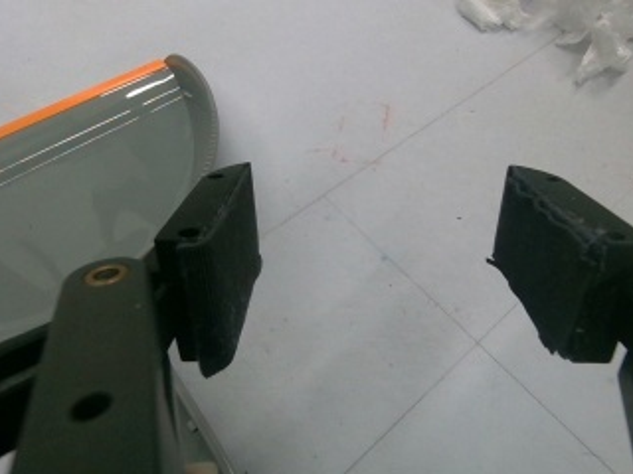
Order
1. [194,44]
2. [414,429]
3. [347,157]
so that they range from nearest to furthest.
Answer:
[414,429] < [347,157] < [194,44]

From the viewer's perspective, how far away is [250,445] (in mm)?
143

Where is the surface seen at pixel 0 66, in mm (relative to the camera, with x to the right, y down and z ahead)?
(-184, -101, 265)

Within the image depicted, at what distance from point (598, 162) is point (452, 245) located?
8.9 centimetres

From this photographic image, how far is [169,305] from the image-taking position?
8.2 cm

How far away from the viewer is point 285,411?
0.15 meters

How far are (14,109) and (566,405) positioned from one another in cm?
29.7

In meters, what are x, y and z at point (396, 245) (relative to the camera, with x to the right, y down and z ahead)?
(0.034, 0.004, 0.180)

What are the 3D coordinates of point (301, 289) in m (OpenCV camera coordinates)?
(-0.005, 0.021, 0.172)

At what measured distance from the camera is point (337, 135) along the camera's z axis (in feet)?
0.71

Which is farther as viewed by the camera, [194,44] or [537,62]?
[194,44]

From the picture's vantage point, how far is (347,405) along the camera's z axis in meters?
0.15

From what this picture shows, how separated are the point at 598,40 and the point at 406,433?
0.824 feet

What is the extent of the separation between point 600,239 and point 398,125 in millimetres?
157

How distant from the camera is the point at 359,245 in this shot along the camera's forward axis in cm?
18.1

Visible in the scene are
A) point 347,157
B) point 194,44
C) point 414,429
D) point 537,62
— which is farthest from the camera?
point 194,44

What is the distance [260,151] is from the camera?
0.21m

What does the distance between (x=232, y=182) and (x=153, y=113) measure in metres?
0.16

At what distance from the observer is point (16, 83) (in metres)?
0.26

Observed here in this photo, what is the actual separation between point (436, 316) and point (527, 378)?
1.50 inches

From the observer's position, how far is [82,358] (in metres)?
0.06

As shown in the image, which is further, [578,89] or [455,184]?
[578,89]

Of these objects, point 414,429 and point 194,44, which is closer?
point 414,429
